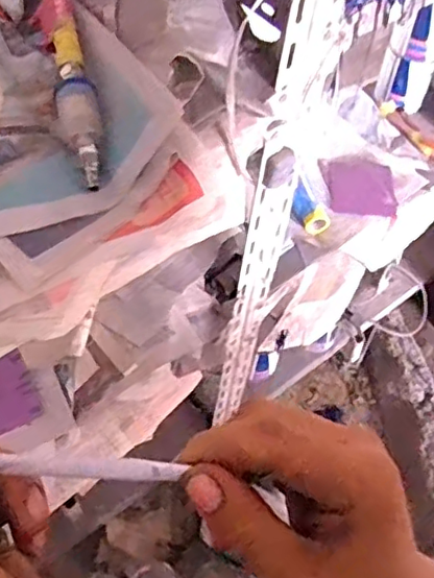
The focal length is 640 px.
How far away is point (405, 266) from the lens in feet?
5.71

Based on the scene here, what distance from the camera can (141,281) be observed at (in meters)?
0.94

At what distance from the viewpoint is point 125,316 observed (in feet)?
3.00

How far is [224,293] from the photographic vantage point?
1.02 metres

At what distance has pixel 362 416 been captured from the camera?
63.64 inches

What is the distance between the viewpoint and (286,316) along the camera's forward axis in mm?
1173

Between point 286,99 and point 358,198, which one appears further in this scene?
point 358,198

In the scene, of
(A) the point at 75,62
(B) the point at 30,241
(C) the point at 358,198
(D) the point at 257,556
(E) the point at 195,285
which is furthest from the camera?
(C) the point at 358,198

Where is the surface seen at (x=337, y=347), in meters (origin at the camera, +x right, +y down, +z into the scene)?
(0.297, 0.144, 1.586)

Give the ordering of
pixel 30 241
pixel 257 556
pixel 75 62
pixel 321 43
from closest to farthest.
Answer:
1. pixel 257 556
2. pixel 30 241
3. pixel 75 62
4. pixel 321 43

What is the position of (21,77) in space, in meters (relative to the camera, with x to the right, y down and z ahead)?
(-0.183, -0.198, 0.591)

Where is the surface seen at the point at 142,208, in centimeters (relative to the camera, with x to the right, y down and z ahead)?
(-5.9, -6.5, 50.7)

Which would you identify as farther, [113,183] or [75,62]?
[75,62]

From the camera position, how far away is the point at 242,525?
0.25m

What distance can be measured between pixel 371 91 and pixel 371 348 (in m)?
0.67

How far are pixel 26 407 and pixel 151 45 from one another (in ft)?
1.73

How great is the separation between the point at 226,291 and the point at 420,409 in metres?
0.79

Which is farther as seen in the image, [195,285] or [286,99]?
[195,285]

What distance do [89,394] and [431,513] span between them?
0.94 meters

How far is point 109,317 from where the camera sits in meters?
0.92

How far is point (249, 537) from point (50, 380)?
69.1cm

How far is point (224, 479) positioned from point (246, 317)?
31.58 inches

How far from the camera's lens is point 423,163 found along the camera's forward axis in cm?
126.9
